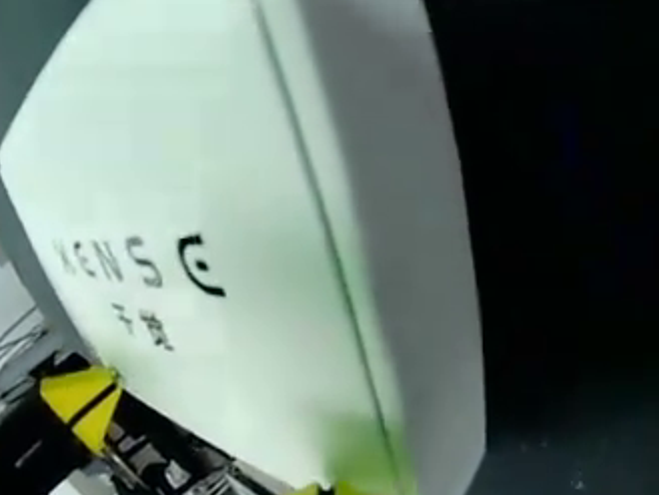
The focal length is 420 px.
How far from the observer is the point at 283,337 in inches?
3.15

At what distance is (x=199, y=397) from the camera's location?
126 mm

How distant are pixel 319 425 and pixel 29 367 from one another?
1.827 m

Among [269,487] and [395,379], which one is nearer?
[395,379]

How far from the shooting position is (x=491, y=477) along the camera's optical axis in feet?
0.390

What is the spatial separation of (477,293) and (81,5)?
18.2cm

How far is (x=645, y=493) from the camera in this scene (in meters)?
0.081

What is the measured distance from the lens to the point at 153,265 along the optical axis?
0.328 ft

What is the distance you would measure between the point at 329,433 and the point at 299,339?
0.028 meters

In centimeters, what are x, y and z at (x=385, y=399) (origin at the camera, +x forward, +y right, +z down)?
(7.1, 1.0, 2.7)

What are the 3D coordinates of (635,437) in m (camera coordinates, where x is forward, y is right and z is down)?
(0.079, 0.080, 0.044)

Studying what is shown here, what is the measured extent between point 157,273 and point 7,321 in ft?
10.092

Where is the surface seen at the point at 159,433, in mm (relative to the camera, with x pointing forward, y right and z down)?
(2367, -1114, 1175)

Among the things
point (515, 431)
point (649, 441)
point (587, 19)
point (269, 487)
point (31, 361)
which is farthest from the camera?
point (269, 487)

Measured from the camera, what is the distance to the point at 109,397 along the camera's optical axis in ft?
0.588

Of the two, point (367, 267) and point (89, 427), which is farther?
point (89, 427)

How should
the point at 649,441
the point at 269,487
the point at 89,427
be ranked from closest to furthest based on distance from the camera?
the point at 649,441
the point at 89,427
the point at 269,487

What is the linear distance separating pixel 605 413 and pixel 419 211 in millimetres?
72

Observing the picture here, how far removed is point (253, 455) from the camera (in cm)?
12.3

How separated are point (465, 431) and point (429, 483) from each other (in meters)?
0.018

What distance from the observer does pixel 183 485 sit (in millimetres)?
2176

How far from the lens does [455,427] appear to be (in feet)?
0.291

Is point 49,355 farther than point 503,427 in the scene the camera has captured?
Yes
